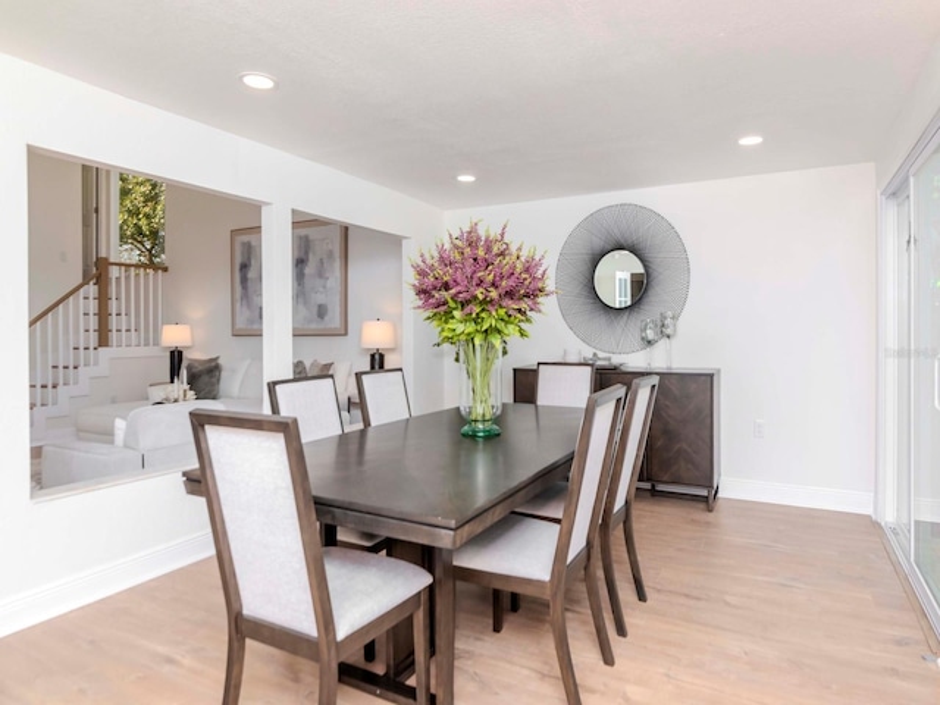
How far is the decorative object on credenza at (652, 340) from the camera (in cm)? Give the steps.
Opposite edges: (650, 319), (651, 368)
Real size ≈ 37.3 cm
Size in pixels = √((651 − 650)² + (368 − 319)²) = 49 px
Focal length ≈ 600 px
Distance from the camera = focal length × real size / size in pixels = 600 × 37.3 / 49 = 456.7 cm
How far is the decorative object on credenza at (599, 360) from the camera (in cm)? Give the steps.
Opposite edges: (582, 357), (616, 364)
Real size ≈ 27.1 cm
Size in pixels = √((616 − 582)² + (364 − 357)²) = 35 px
Distance from the camera = focal length × real size / size in pixels = 600 × 27.1 / 35 = 464.6 cm
